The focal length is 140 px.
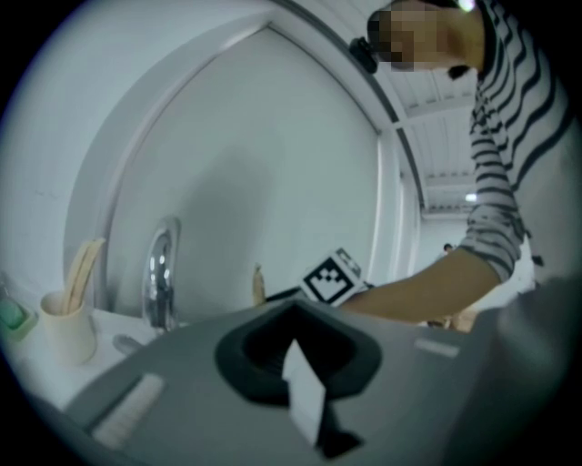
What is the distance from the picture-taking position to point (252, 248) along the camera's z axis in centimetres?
45.8

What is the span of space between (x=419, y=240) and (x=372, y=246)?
281.2 cm

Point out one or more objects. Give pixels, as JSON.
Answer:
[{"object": "tap", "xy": [160, 272]}]

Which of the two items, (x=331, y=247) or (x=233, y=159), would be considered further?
(x=331, y=247)

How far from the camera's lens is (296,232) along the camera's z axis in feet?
1.89

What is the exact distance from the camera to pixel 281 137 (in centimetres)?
51.4

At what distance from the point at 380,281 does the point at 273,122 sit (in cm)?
133.8

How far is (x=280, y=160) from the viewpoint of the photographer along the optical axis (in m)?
0.52

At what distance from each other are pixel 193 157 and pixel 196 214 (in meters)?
0.17

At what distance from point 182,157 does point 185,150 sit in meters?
0.02

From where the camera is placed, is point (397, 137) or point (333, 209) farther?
point (397, 137)

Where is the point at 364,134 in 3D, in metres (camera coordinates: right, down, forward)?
(0.677, -0.930, 1.034)

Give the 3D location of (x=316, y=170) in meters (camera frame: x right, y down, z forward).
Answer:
(0.119, -0.311, 0.640)

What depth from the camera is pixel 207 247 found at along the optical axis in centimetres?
37.1

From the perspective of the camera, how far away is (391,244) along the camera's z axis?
1.04 metres

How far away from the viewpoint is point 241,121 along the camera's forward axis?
0.41 meters

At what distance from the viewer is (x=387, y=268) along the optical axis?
1.01 metres

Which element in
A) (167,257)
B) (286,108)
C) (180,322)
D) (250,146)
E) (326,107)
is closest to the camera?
(167,257)
